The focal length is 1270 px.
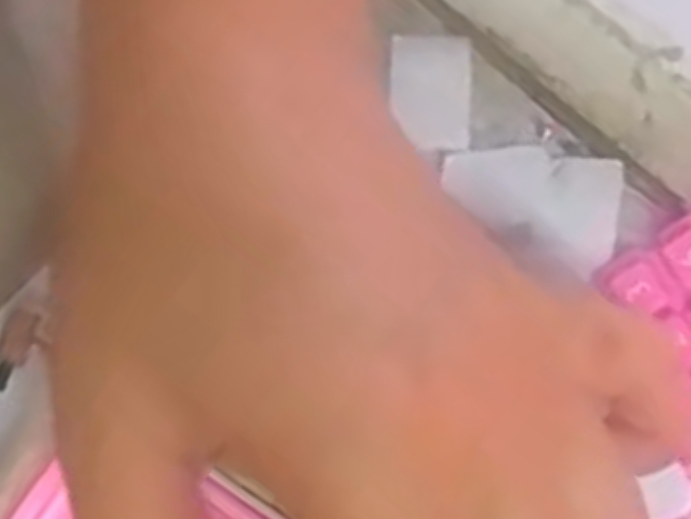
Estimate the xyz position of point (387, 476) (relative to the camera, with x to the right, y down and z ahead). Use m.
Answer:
(0.006, 0.032, 0.187)

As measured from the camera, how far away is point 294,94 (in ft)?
0.700

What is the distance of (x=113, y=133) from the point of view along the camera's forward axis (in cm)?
20.4

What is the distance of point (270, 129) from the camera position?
20.7cm

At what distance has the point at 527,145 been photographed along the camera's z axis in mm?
317

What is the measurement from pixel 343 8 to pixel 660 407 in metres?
0.095

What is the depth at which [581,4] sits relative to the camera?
1.030ft

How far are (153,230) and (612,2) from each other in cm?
16.0

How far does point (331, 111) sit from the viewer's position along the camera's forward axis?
0.709 feet

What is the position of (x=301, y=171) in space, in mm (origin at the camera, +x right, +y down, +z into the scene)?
(-7, -14, 206)

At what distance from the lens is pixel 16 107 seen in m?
0.391

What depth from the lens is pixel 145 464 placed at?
20.5 cm

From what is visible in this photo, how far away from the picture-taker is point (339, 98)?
218 mm

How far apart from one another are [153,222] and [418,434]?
0.174 feet

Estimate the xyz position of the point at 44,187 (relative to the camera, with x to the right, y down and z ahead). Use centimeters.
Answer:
(-9.2, -2.2, 39.2)
